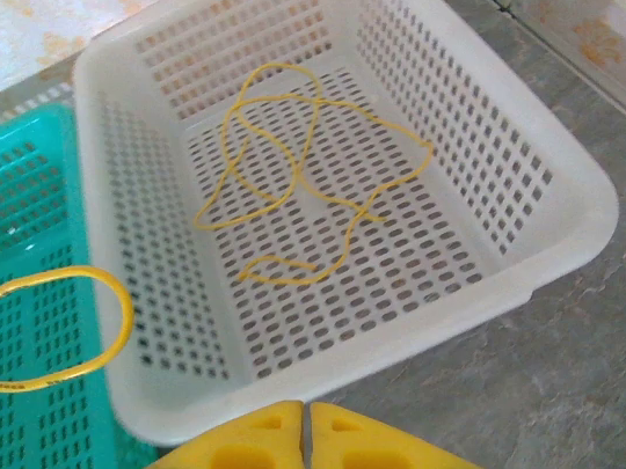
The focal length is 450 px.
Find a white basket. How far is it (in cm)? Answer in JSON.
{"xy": [512, 206], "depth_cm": 27.2}
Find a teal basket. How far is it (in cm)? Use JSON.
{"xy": [38, 461], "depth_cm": 32.8}
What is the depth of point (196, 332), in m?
0.30
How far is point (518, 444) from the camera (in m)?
0.26
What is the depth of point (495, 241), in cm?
30.0
